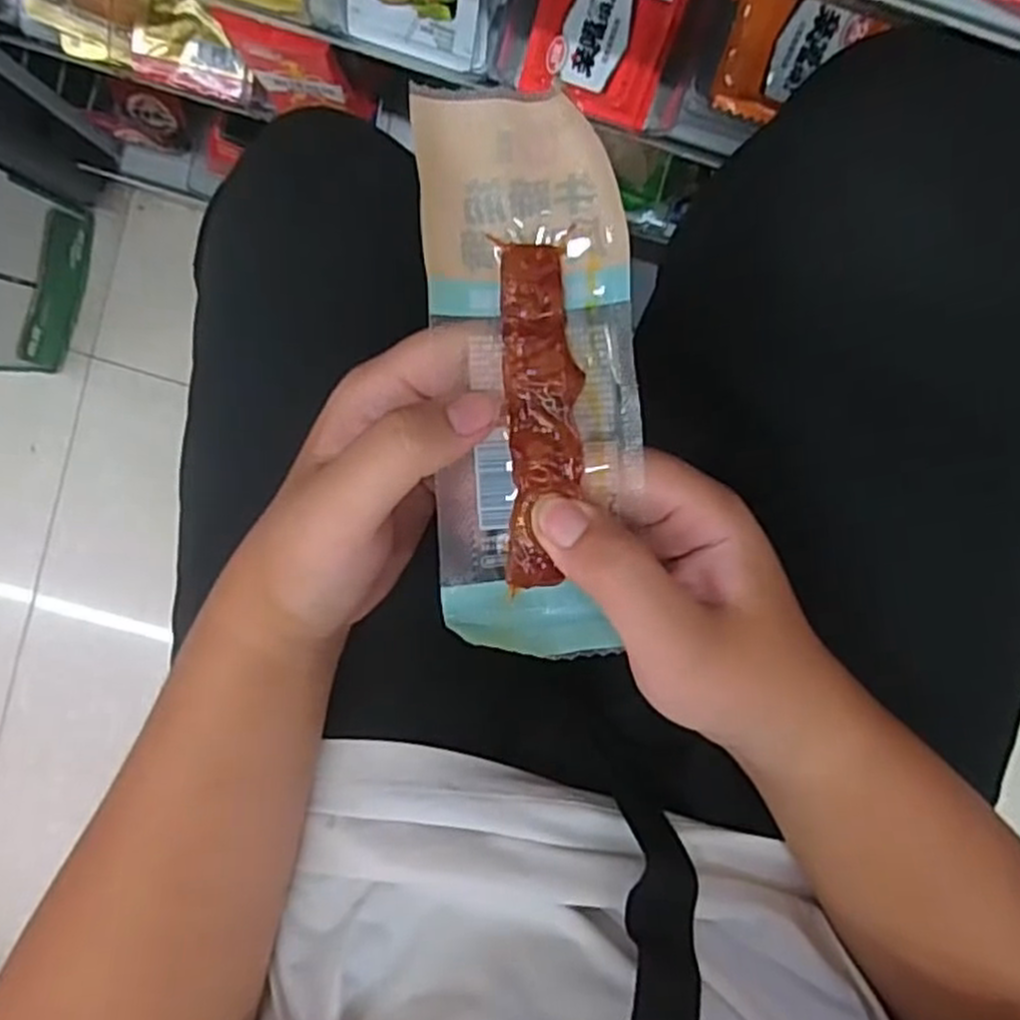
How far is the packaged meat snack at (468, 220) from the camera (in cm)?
24.7
